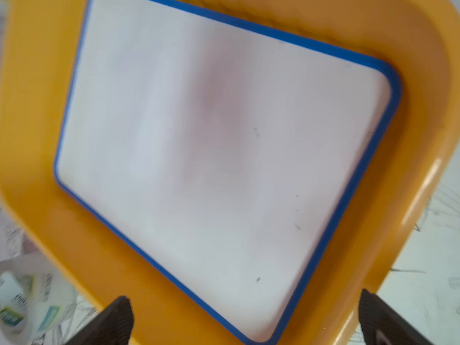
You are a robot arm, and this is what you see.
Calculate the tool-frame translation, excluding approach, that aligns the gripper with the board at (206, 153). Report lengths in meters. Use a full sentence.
Pointing the fingers straight at the board at (206, 153) calls for a shift of 0.033 metres left and 0.018 metres up.

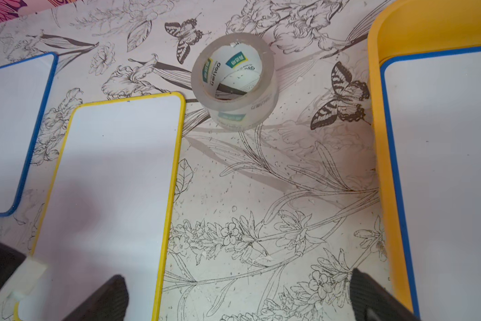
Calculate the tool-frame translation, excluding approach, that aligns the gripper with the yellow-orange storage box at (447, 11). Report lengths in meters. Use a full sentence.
Pointing the fingers straight at the yellow-orange storage box at (447, 11) calls for a shift of 0.195 metres right and 0.107 metres up.

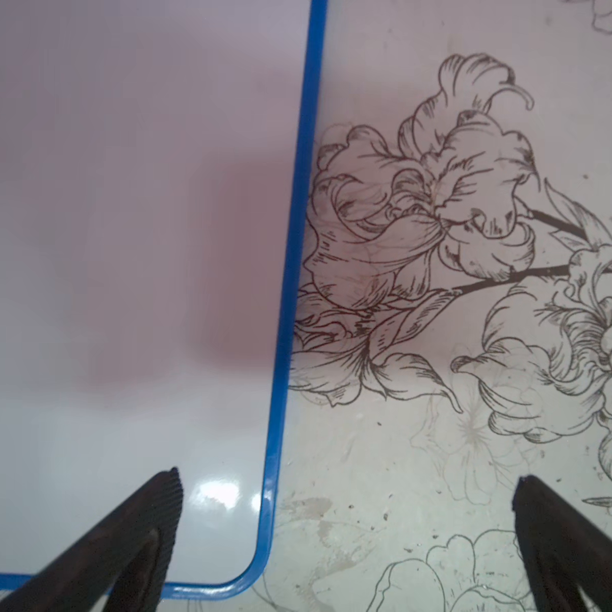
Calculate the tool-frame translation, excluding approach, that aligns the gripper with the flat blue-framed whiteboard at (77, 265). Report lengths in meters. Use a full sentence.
Pointing the fingers straight at the flat blue-framed whiteboard at (77, 265) calls for a shift of 0.097 metres left and 0.042 metres up.

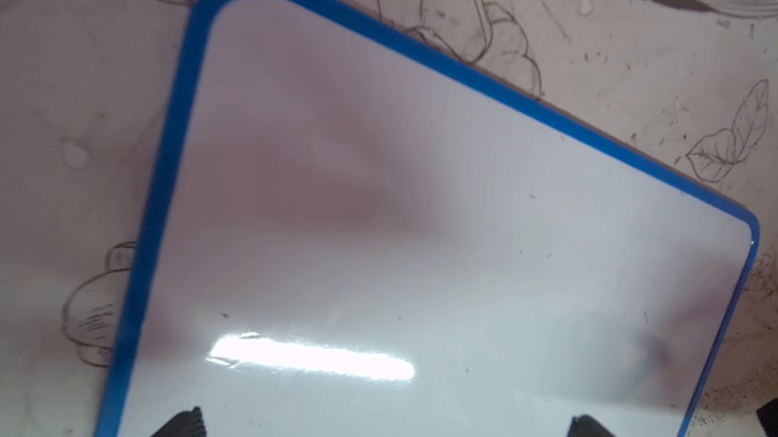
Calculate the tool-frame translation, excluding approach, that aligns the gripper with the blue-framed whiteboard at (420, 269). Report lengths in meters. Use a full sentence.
Pointing the fingers straight at the blue-framed whiteboard at (420, 269) calls for a shift of 0.012 metres right and 0.007 metres up.

